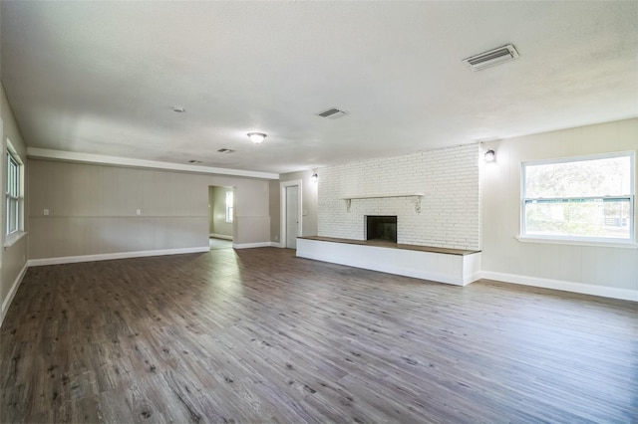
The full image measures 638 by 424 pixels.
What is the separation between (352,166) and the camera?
747cm

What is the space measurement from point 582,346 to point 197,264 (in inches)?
252

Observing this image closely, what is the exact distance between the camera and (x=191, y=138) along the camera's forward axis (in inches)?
200

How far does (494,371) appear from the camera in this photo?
221 cm

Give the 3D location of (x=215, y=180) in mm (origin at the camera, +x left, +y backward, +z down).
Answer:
(3115, -9133, -948)

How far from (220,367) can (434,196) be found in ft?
15.9

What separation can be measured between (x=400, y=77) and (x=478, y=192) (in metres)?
3.33

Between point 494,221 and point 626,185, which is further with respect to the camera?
point 494,221

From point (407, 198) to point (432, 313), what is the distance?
10.3 ft

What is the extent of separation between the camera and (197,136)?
495 cm

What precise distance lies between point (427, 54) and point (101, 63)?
2.67m

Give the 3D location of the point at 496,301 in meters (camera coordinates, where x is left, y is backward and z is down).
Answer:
(-2.34, -3.97, 1.17)

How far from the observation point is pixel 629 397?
1.92m

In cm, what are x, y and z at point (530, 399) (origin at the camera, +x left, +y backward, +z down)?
(-132, -188, 117)

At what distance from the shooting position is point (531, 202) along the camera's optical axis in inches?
191

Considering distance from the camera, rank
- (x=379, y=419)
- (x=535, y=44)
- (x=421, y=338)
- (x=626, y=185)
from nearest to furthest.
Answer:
1. (x=379, y=419)
2. (x=535, y=44)
3. (x=421, y=338)
4. (x=626, y=185)

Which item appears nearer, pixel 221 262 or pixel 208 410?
pixel 208 410

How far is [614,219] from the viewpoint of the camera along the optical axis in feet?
13.7

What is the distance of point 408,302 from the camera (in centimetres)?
392

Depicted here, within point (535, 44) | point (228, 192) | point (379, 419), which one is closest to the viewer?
point (379, 419)

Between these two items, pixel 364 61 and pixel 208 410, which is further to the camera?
pixel 364 61

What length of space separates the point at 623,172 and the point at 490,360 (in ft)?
12.1

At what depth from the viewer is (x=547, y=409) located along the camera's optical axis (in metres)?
1.79
